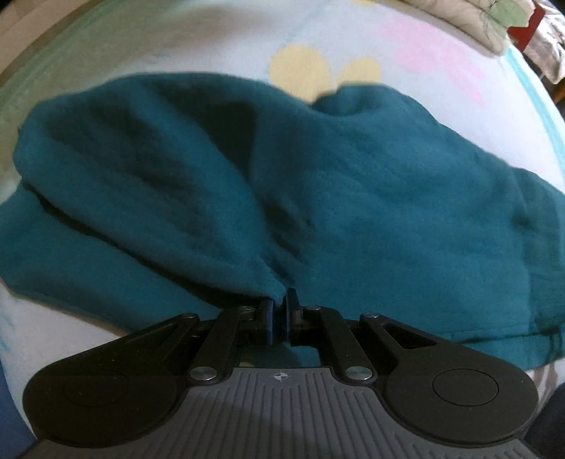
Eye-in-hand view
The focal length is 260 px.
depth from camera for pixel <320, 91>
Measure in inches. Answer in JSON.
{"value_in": 9.7}
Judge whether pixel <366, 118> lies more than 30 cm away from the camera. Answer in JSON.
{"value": false}
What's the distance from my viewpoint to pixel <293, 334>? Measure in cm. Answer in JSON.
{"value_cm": 10.0}
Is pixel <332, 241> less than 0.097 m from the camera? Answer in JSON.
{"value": false}
